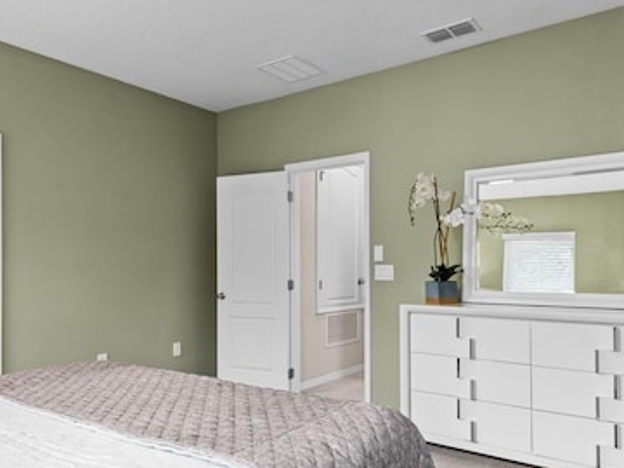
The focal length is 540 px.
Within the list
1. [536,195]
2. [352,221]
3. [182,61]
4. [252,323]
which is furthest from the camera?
[352,221]

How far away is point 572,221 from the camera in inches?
125

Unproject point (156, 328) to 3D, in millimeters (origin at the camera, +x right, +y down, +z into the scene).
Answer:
(-1300, 803, 4539)

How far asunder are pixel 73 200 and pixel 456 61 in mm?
2909

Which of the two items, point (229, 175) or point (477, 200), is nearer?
point (477, 200)

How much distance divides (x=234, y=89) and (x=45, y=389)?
3.06 meters

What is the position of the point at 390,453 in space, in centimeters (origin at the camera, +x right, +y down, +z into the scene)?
(23, 64, 152)

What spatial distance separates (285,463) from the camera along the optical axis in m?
1.24

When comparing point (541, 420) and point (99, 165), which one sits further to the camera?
point (99, 165)

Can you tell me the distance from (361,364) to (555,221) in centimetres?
319

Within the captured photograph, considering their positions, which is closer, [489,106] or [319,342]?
[489,106]

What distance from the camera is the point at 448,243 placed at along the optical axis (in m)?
3.65

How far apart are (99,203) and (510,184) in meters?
2.99

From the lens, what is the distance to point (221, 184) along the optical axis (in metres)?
4.91

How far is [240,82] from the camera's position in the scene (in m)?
4.35

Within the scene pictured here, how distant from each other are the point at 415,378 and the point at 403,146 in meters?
1.69

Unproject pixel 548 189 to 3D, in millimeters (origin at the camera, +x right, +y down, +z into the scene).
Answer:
(1476, -272, 3286)

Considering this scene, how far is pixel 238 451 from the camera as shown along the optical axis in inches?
52.5

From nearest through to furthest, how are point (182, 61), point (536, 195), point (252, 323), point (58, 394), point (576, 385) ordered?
point (58, 394) < point (576, 385) < point (536, 195) < point (182, 61) < point (252, 323)

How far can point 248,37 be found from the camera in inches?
139

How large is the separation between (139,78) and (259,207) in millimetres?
1377

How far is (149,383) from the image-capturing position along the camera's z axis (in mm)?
2136

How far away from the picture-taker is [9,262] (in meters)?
3.62
